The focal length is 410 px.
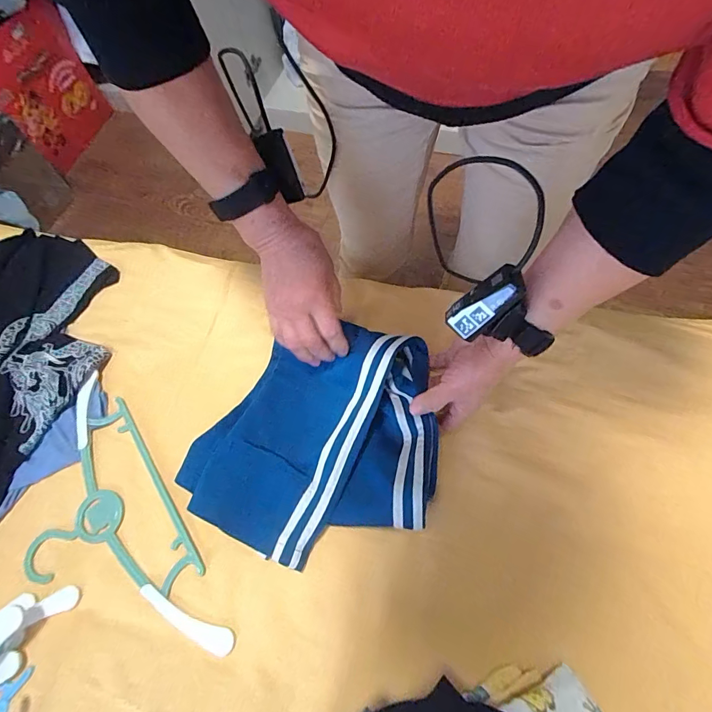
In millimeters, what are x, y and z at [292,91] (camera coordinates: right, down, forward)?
(-122, -511, 783)

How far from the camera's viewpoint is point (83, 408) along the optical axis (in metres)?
0.510

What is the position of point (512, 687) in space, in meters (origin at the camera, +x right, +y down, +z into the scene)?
(0.134, 0.285, 0.354)

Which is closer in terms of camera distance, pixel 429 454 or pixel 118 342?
pixel 429 454

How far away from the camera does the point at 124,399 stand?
0.517 meters

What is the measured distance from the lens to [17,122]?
1.248 metres

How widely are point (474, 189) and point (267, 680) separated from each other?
607mm

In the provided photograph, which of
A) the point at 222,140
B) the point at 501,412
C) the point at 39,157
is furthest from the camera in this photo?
the point at 39,157

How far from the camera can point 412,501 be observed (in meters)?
0.398

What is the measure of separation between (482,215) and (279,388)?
35.8 cm

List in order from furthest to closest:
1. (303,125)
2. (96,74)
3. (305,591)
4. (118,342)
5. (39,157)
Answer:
(96,74), (39,157), (303,125), (118,342), (305,591)

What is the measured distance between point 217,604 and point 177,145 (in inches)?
16.98

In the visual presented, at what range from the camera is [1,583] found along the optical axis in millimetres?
445

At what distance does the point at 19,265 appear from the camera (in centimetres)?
60.8

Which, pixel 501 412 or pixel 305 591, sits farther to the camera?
pixel 501 412

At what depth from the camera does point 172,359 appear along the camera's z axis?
54.7 centimetres

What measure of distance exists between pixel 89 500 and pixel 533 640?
0.481 m

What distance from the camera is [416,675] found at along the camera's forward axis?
1.203ft

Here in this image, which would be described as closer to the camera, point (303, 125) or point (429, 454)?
point (429, 454)

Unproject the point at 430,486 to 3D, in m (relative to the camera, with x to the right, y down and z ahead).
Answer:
(0.073, 0.129, 0.405)

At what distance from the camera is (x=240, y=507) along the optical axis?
0.427 m

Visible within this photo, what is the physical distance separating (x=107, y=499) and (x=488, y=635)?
0.421m

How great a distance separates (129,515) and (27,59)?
160.0cm
